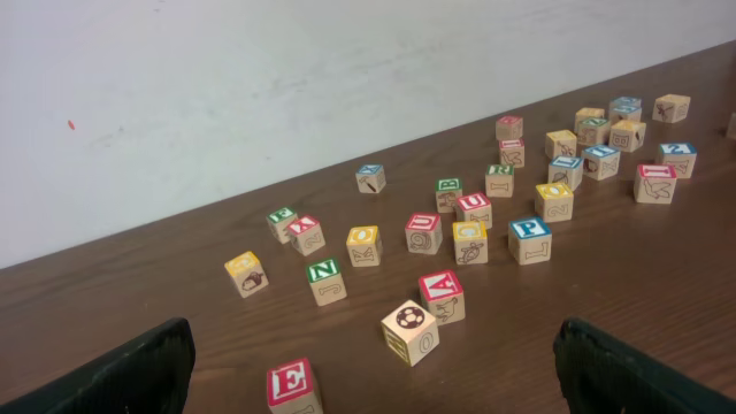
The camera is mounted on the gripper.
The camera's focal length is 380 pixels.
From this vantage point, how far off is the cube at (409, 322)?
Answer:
28 centimetres.
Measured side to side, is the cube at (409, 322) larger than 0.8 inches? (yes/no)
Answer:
Yes.
